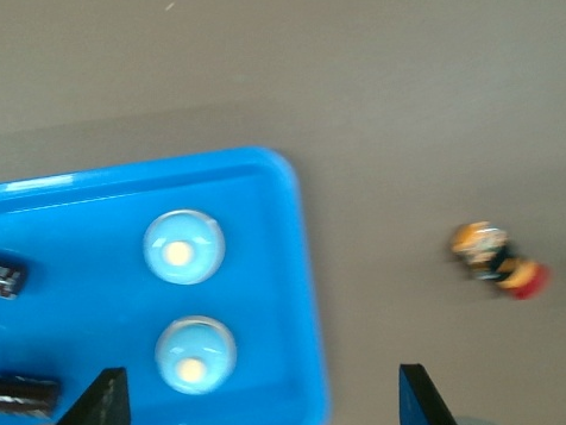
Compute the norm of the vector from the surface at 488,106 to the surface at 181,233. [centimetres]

29.7

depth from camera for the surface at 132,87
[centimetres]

39.3

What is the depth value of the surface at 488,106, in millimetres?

415

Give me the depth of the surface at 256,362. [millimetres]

422

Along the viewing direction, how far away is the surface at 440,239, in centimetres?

42.3

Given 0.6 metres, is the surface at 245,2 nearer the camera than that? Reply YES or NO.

YES

